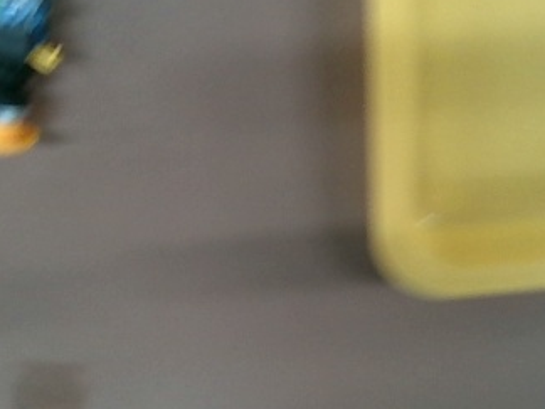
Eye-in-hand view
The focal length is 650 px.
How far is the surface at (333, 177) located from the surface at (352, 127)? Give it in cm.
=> Straight line: 2.6 centimetres.
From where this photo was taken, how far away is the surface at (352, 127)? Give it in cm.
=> Somewhere near 29.8 centimetres.
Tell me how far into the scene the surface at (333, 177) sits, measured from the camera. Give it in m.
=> 0.307 metres from the camera.
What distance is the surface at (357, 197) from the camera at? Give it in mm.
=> It's roughly 311 millimetres from the lens.
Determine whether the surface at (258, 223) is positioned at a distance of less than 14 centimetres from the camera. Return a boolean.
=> False
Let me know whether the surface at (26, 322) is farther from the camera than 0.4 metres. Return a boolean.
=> False
